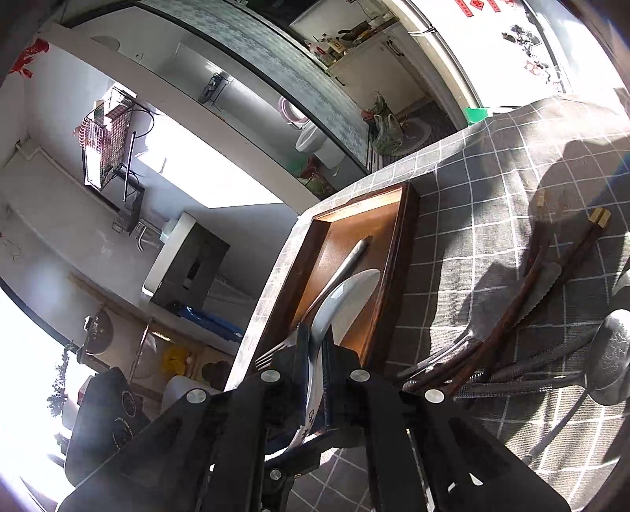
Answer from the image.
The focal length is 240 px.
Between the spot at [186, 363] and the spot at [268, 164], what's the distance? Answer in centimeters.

Straight line: 107.9cm.

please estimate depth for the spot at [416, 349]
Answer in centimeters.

About 17.7cm.

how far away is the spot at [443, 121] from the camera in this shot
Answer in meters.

The camera is 1.226m from the spot at [443, 121].

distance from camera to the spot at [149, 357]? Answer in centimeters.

97.2cm, roughly.

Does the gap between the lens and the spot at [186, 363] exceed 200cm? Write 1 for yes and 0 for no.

0

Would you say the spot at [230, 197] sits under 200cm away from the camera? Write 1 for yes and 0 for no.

1

